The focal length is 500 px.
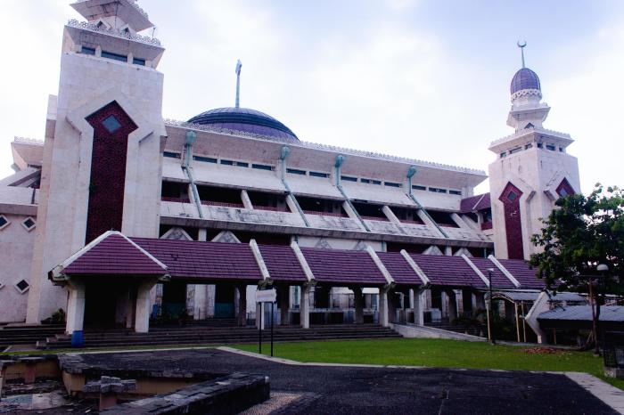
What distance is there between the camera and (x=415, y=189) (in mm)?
51094

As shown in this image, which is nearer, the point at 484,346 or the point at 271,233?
the point at 484,346

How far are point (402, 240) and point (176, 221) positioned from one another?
19.1 meters

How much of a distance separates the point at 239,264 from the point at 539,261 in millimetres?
14956

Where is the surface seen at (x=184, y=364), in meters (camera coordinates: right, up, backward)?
(-3.64, -4.50, -14.26)

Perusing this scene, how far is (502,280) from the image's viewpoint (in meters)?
33.8

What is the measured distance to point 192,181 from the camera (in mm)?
38812

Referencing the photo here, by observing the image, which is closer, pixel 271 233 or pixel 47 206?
pixel 47 206

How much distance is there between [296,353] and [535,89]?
41.1m

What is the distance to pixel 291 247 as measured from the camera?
100ft

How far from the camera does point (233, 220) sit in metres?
36.6

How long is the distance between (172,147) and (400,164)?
21.6 meters

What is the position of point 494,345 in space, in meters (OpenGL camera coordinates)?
(8.55, -6.50, -23.38)

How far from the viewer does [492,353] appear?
19250mm

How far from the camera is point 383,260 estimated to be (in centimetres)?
3184

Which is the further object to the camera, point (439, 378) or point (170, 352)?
point (170, 352)

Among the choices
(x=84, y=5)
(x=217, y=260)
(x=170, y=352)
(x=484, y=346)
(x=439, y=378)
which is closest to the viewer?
(x=439, y=378)

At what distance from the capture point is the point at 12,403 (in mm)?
9109

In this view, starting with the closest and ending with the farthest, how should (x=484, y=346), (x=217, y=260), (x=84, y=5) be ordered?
(x=484, y=346), (x=217, y=260), (x=84, y=5)

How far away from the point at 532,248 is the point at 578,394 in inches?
1420

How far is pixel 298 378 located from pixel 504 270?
88.5 ft

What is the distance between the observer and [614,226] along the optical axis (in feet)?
61.4

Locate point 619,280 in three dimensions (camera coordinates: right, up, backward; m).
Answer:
(12.46, -2.98, -20.20)
